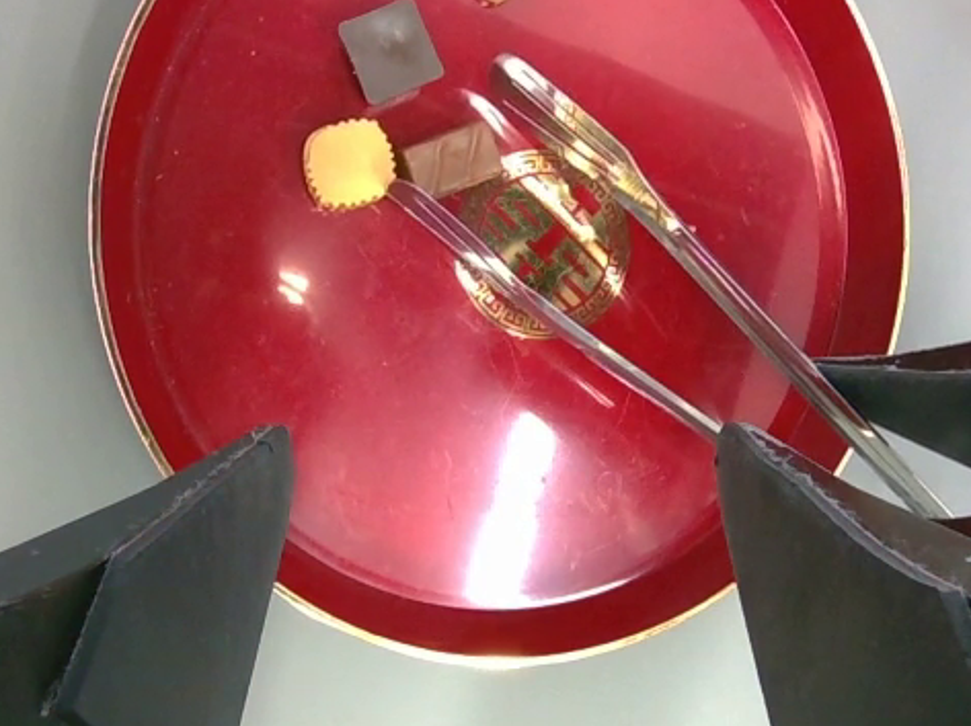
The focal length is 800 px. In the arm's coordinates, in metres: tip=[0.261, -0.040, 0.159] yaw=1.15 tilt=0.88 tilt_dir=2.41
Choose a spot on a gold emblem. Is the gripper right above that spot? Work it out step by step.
Gold emblem: at (553, 222)
Where the gripper would land: (367, 379)
Gap right in the picture ≈ 0.070 m
Gap up in the picture ≈ 0.057 m
Picture right, in the arm's axes = (cos(yaw), sin(yaw)) = (cos(1.15), sin(1.15)) = (0.408, 0.913)
Picture up, in the arm's axes = (-sin(yaw), cos(yaw)) = (-0.913, 0.408)
Move = gap right × picture right + gap up × picture up = 0.070 × (0.408, 0.913) + 0.057 × (-0.913, 0.408) = (-0.023, 0.087) m
Target = tip + move = (0.261, -0.040) + (-0.023, 0.087) = (0.238, 0.047) m
Length of the move = √((-0.023)² + 0.087²) = 0.090 m
Lined up (within 0.02 m)? 0.090 ≥ 0.02, so no
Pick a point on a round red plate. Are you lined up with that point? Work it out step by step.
Round red plate: at (497, 503)
Where the gripper would land: (367, 379)
Gap right in the picture ≈ 0.049 m
Gap up in the picture ≈ -0.048 m
Picture right, in the arm's axes = (cos(yaw), sin(yaw)) = (cos(1.15), sin(1.15)) = (0.408, 0.913)
Picture up, in the arm's axes = (-sin(yaw), cos(yaw)) = (-0.913, 0.408)
Move = gap right × picture right + gap up × picture up = 0.049 × (0.408, 0.913) + (-0.048) × (-0.913, 0.408) = (0.064, 0.025) m
Target = tip + move = (0.261, -0.040) + (0.064, 0.025) = (0.325, -0.015) m
Length of the move = √(0.064² + 0.025²) = 0.069 m
Lined up (within 0.02 m)? 0.069 ≥ 0.02, so no
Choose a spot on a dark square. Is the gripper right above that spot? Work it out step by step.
Dark square: at (389, 44)
Where the gripper would land: (367, 379)
Gap right in the picture ≈ 0.005 m
Gap up in the picture ≈ 0.109 m
Picture right, in the arm's axes = (cos(yaw), sin(yaw)) = (cos(1.15), sin(1.15)) = (0.408, 0.913)
Picture up, in the arm's axes = (-sin(yaw), cos(yaw)) = (-0.913, 0.408)
Move = gap right × picture right + gap up × picture up = 0.005 × (0.408, 0.913) + 0.109 × (-0.913, 0.408) = (-0.097, 0.049) m
Target = tip + move = (0.261, -0.040) + (-0.097, 0.049) = (0.164, 0.009) m
Length of the move = √((-0.097)² + 0.049²) = 0.109 m
Lined up (within 0.02 m)? 0.109 ≥ 0.02, so no
